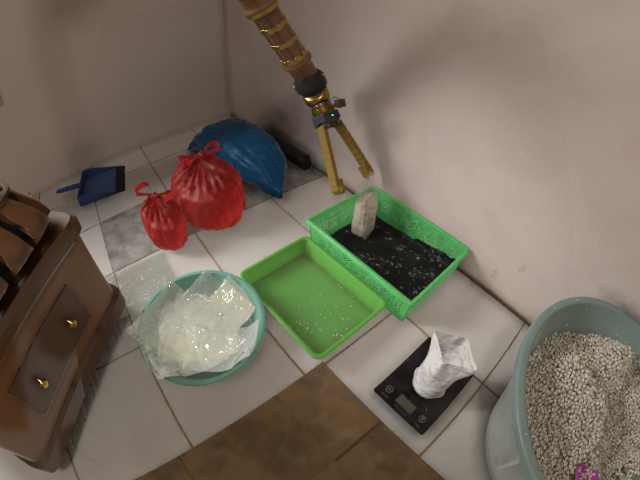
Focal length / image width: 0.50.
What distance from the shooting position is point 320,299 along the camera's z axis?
2.723 ft

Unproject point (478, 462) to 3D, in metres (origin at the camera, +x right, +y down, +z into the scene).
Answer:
(0.340, 0.477, 0.516)

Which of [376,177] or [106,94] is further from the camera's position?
[106,94]

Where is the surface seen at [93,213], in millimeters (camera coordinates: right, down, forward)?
(-902, -106, 1060)

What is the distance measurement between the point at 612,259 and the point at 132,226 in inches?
55.73

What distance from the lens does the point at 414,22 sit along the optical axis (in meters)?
0.658

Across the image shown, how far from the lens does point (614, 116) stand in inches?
15.75

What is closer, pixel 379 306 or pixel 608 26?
pixel 608 26

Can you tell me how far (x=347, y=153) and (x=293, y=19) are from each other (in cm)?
54.7

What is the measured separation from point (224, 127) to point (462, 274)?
1047mm

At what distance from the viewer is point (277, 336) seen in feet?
2.454

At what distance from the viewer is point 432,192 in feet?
2.890

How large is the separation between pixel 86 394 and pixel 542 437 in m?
0.984

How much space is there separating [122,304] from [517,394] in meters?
0.880

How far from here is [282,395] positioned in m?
0.635

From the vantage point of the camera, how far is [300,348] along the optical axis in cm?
72.7

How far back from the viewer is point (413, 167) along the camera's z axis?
897 millimetres

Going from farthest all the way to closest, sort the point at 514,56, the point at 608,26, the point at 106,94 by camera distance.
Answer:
1. the point at 106,94
2. the point at 514,56
3. the point at 608,26

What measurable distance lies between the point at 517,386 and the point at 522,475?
0.165 meters

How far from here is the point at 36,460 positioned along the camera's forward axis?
14.06 inches

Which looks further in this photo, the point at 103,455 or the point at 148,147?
the point at 148,147

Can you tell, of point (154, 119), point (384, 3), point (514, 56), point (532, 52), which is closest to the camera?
point (532, 52)

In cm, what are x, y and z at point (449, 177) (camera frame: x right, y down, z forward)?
(35.0, -16.9, 81.0)
